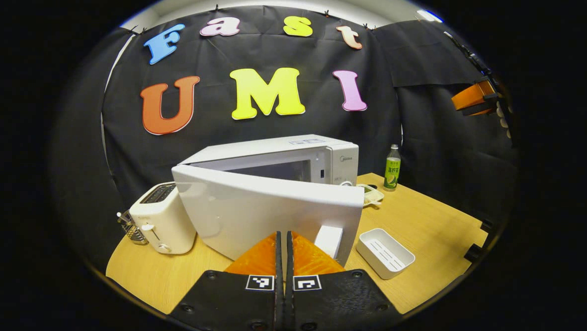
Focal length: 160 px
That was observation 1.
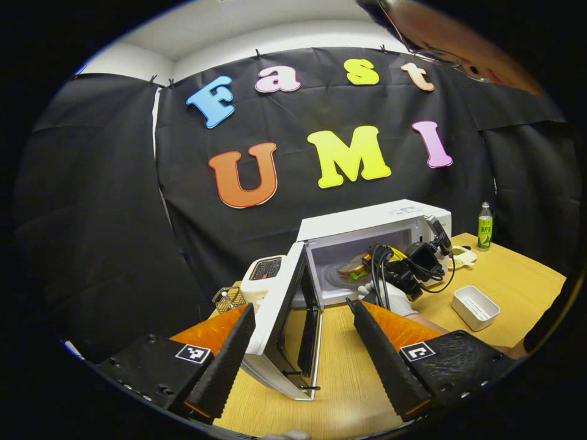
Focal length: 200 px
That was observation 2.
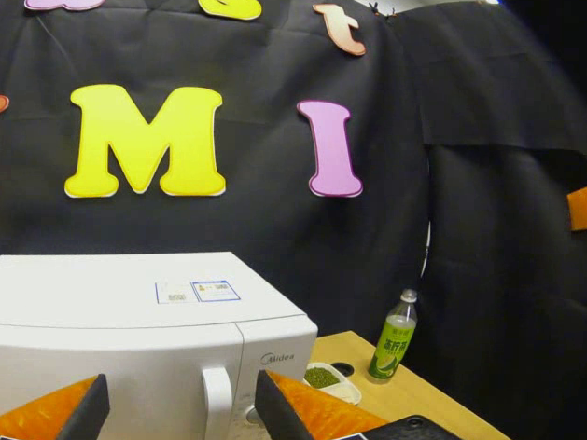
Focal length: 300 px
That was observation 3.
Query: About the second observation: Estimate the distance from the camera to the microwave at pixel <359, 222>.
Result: 47.0cm
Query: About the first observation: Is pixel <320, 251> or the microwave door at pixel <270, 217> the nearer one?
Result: pixel <320, 251>
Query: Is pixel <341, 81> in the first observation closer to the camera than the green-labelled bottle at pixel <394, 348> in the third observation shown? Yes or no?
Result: no
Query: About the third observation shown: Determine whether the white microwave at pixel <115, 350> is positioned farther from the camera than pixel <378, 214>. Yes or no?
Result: no
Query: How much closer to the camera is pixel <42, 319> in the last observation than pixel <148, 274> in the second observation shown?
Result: 43.4cm
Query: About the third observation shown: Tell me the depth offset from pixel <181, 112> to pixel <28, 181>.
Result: -17.5cm
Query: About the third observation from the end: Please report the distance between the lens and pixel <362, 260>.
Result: 26.3cm
